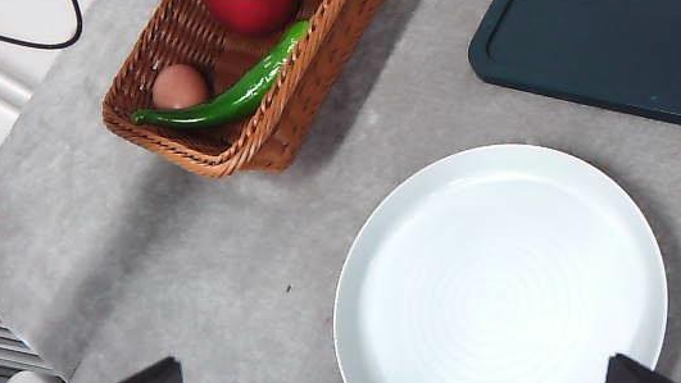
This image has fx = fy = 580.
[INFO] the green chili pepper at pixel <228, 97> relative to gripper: Left 13 centimetres, up 1 centimetre, forward 35 centimetres
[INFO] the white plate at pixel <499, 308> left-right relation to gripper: Right
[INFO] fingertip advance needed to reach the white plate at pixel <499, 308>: 18 centimetres
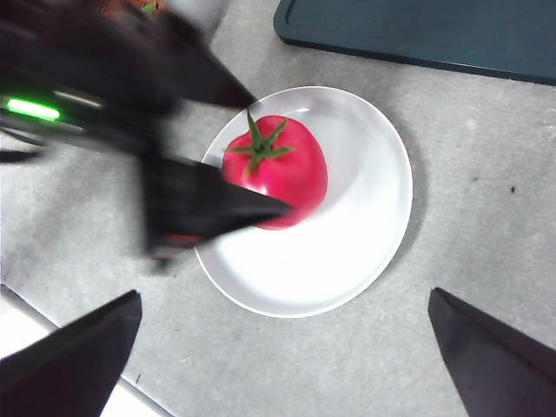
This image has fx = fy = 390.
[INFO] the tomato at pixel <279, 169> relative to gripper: Left 0 centimetres, up 0 centimetres, forward 14 centimetres
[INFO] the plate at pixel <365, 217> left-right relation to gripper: Right
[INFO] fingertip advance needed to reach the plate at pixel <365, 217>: 16 centimetres
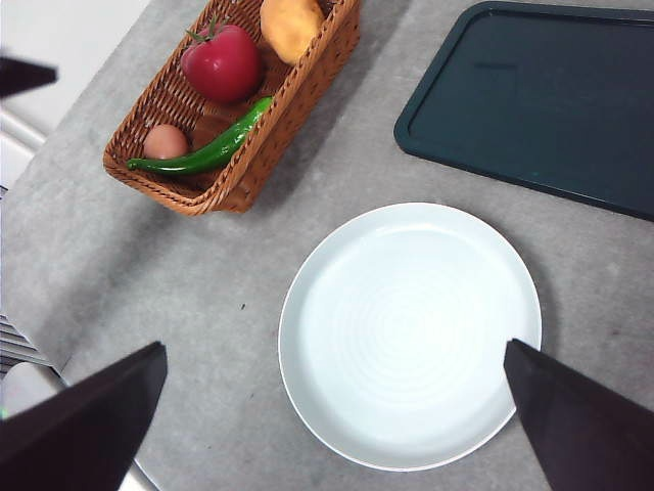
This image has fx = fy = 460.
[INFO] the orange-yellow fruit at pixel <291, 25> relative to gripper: Left 4 centimetres, up 11 centimetres, forward 38 centimetres
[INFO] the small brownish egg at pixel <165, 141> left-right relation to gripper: Left
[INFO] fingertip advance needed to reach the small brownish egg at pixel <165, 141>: 38 centimetres
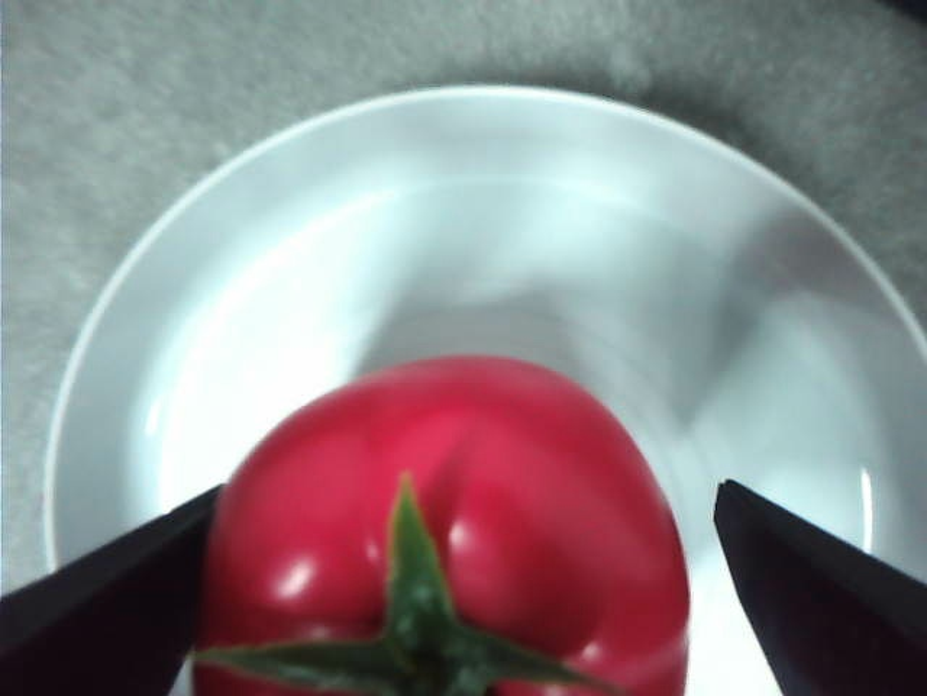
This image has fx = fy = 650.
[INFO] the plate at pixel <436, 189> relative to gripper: Left 1 centimetre, up 5 centimetres, forward 3 centimetres
